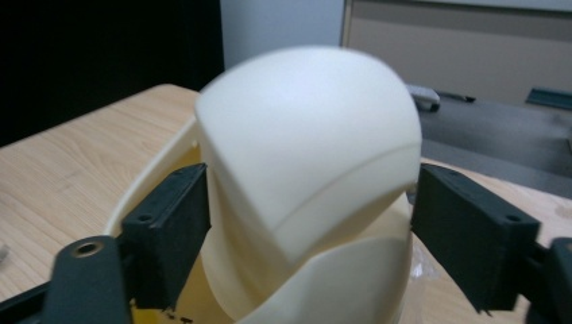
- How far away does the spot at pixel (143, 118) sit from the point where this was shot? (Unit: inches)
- 19.9 inches
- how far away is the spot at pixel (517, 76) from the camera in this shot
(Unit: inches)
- 41.2 inches
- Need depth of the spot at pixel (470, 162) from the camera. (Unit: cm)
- 129.4 centimetres
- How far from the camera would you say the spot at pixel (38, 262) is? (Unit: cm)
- 27.6 centimetres
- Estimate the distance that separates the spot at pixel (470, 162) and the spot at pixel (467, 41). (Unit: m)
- 0.521 metres
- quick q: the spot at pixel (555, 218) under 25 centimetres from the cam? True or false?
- false
